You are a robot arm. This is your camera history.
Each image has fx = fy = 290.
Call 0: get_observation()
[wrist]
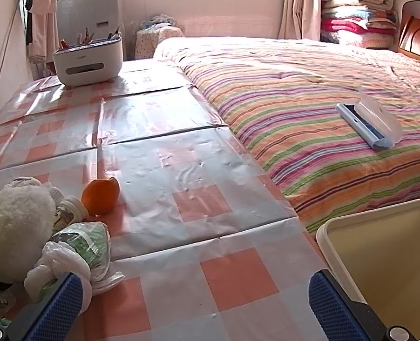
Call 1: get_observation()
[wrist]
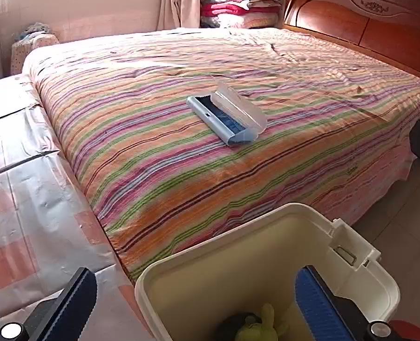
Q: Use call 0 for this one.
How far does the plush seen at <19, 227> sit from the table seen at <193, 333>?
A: 163 millimetres or so.
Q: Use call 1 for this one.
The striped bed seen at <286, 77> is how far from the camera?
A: Estimated at 783 millimetres.
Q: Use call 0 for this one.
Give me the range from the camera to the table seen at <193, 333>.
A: Somewhere near 196 millimetres.
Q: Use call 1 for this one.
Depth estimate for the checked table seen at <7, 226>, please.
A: 260 millimetres.
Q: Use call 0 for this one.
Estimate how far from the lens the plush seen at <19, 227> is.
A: I'd estimate 190 millimetres.
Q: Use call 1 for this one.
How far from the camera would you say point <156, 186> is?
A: The depth is 337 millimetres.
